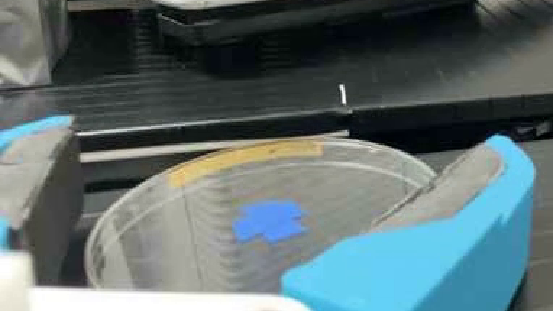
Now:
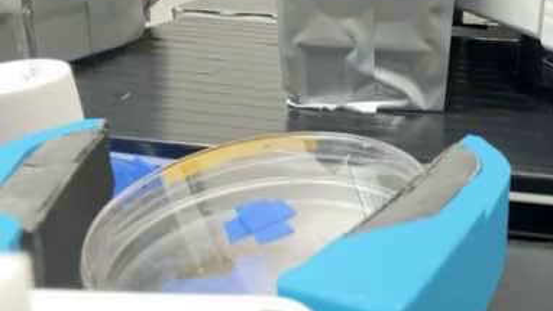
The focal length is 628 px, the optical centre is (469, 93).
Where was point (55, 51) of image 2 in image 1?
out of view
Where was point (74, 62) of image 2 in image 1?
out of view
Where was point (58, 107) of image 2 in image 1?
out of view
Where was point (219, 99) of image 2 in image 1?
out of view
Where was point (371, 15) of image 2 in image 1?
out of view
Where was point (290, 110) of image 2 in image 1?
out of view
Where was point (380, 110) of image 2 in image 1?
out of view
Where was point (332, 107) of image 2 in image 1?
out of view
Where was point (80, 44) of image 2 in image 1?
out of view
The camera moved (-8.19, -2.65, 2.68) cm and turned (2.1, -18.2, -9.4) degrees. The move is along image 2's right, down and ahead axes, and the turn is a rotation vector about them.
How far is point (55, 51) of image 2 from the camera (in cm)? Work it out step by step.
In image 1: out of view, so can't triangulate
Estimated depth ~ 38.2 cm
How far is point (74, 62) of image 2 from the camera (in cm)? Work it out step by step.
In image 1: out of view, so can't triangulate
Estimated depth ~ 40.4 cm
